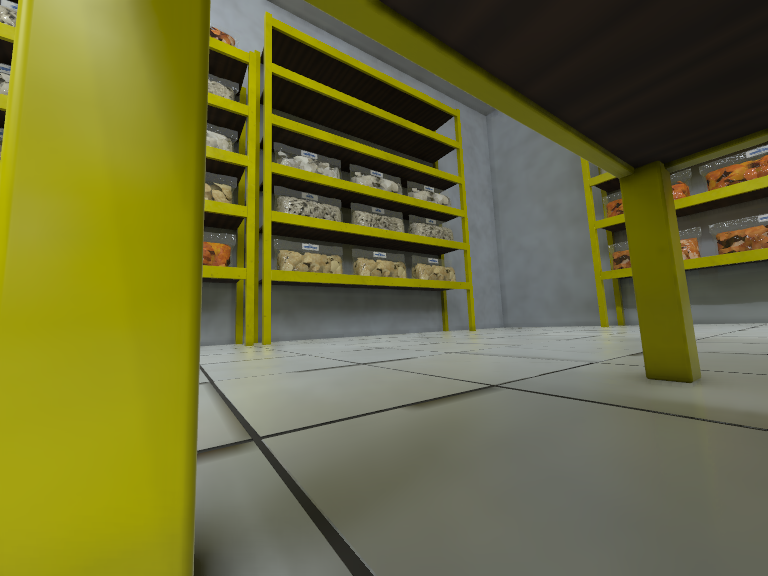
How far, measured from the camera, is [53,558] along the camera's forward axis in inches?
2.88

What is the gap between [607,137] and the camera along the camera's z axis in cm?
34.5

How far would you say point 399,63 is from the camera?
2955 mm

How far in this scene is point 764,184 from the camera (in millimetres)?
1725

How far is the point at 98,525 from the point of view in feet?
0.256

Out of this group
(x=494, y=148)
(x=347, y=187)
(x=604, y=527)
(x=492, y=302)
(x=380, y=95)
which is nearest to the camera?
(x=604, y=527)

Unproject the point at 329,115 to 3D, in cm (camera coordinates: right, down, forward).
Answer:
(-41.5, -131.5, 236.3)

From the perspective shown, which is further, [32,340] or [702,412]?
[702,412]

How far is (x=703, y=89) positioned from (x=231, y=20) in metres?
2.883

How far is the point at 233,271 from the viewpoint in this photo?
1654 millimetres

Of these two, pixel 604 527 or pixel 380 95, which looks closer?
pixel 604 527

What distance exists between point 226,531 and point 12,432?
9.3cm

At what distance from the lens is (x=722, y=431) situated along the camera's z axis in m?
0.218

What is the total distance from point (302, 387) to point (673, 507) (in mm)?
391

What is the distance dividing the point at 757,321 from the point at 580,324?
1038 millimetres

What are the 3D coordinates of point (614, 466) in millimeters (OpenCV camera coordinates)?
(129, 100, 173)

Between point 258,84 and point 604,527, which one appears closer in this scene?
point 604,527

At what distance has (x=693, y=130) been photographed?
33.8 cm

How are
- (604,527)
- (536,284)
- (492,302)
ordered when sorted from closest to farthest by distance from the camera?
(604,527), (536,284), (492,302)

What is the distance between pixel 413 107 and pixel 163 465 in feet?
10.430

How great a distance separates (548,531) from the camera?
12.2cm

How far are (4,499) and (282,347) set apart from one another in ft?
4.601

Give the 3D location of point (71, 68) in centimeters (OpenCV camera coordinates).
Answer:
(-8.6, -6.1, 8.6)
